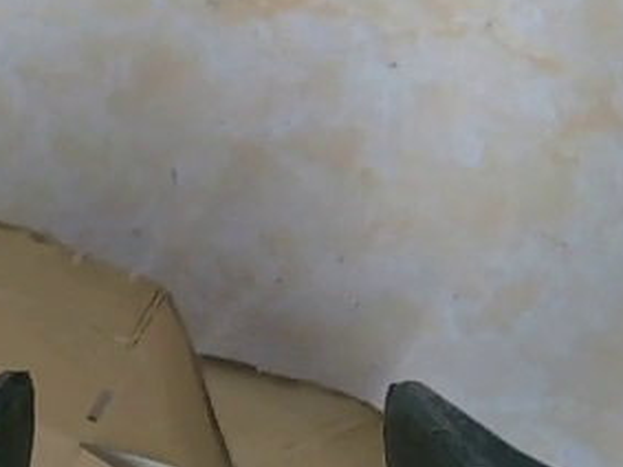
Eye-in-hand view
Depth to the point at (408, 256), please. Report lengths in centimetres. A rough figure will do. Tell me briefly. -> Around 39 cm.
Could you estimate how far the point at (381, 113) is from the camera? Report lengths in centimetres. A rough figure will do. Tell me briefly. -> Close to 40 cm.
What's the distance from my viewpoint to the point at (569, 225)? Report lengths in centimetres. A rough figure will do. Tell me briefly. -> Depth: 39 cm.
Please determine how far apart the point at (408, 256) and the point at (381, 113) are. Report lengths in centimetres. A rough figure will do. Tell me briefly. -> Close to 7 cm.
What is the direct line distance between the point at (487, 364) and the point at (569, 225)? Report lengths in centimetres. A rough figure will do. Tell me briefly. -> Around 7 cm.
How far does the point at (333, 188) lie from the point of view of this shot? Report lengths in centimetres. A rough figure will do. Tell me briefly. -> 39 cm, roughly.
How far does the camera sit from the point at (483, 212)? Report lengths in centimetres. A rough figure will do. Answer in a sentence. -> That's 39 cm.
